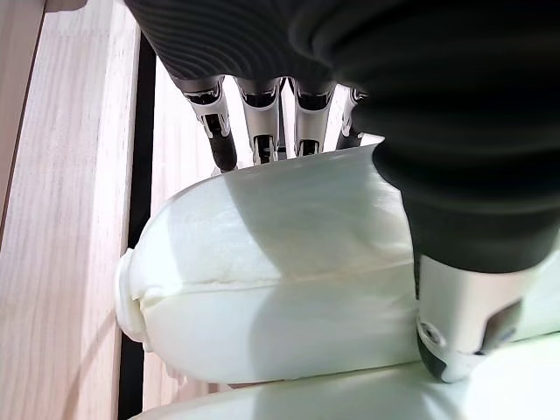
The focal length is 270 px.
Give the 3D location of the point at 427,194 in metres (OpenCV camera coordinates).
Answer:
(0.026, -0.006, 0.050)

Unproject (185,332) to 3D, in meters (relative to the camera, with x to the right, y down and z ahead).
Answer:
(-0.032, 0.034, 0.088)

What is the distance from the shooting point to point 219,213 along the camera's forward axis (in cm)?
9.3

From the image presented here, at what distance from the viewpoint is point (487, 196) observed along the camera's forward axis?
0.044 metres

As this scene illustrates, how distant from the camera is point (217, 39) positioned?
0.065m

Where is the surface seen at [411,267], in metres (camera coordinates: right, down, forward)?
(0.037, 0.012, 0.081)

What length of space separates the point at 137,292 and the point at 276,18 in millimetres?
85

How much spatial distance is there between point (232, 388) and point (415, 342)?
0.069 m

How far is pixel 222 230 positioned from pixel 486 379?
0.304ft

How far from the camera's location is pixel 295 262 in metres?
0.084

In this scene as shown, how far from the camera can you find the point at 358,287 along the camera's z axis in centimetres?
8.2

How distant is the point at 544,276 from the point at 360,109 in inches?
2.78

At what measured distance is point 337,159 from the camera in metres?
0.092

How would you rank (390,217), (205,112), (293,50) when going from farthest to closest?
(205,112) > (390,217) > (293,50)

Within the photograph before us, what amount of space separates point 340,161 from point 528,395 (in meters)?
0.086

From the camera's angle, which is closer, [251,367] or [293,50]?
[293,50]

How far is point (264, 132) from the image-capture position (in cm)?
14.0

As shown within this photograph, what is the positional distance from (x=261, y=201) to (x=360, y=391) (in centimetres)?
6.7

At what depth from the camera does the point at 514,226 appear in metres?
0.045

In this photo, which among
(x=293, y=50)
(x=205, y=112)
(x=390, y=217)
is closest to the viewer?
(x=293, y=50)

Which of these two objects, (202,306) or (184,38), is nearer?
(184,38)

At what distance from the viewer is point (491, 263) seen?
0.167 feet
